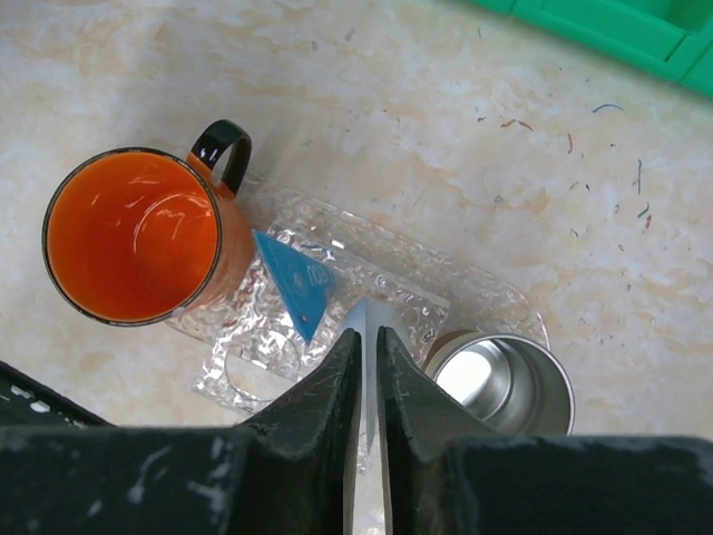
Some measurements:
The camera sees pixel 100,180 at a depth of 25.3 centimeters.
The distance from the camera to pixel 135,464 is 3.2 centimeters.
From the lens, pixel 303,424 is about 7.8 centimeters away.
The distance from pixel 100,180 to pixel 375,303 is 15.5 centimeters.
Comparing pixel 375,303 and pixel 145,331, the more distant object is pixel 145,331.
A string stretched from pixel 616,369 to pixel 135,464 would measure 35.9 centimeters.
The straight-line distance between pixel 145,331 and pixel 303,424 is 28.6 centimeters.
